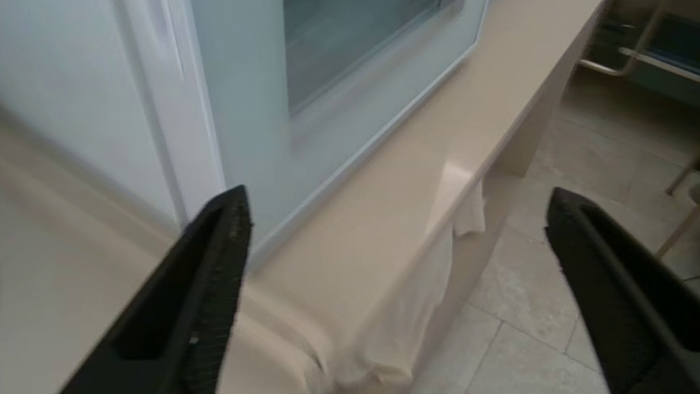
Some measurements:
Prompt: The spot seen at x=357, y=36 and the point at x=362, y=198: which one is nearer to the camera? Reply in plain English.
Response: Between the spot seen at x=357, y=36 and the point at x=362, y=198, the lens is nearest to the spot seen at x=357, y=36.

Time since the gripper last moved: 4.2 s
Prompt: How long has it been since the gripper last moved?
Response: 4.2 s

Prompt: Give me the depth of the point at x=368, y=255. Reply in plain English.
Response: From where the picture was taken, the point at x=368, y=255 is about 0.388 m away.

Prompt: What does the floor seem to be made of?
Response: The floor seems to be made of stone or ceramic tiles.

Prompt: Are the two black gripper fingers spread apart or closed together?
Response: The gripper fingers are spread apart.

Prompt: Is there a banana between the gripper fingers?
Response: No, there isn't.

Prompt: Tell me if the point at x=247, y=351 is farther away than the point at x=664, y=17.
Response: No.

